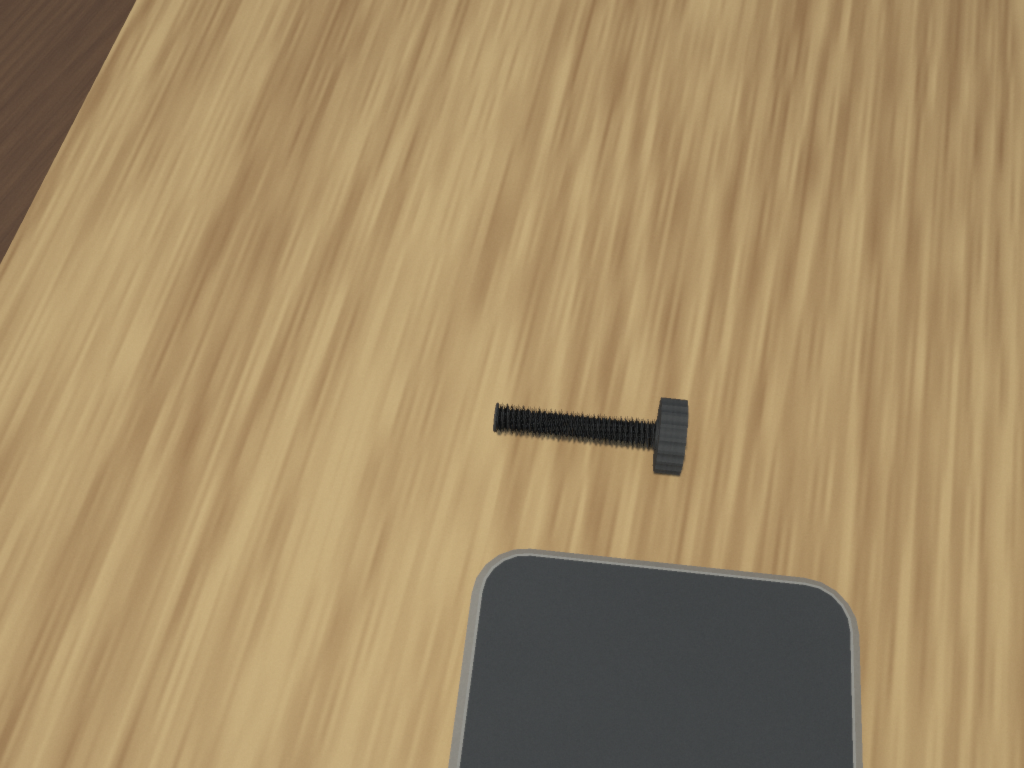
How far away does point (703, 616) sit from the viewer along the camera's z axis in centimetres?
21.4

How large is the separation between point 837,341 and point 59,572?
0.159 metres

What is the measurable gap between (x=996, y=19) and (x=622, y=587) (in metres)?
0.176

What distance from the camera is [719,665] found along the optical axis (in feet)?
0.688

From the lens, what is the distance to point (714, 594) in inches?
8.50

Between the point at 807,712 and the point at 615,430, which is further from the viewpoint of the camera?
the point at 615,430

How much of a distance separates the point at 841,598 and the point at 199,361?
0.133 metres

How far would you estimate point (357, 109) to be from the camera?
0.922 feet

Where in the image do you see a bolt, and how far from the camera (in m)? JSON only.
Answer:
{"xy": [643, 432], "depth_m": 0.230}

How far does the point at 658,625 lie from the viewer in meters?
0.213

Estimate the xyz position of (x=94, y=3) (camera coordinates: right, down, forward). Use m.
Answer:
(-0.103, -0.094, 0.301)

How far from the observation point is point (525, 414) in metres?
0.233

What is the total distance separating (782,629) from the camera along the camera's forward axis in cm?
21.3

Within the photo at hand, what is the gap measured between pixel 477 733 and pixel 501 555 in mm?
32

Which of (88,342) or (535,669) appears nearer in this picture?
(535,669)

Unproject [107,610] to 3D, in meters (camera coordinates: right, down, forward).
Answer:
(-0.074, 0.041, 0.223)

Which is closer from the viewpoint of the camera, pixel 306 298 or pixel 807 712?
pixel 807 712

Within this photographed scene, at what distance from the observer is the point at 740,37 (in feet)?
0.958
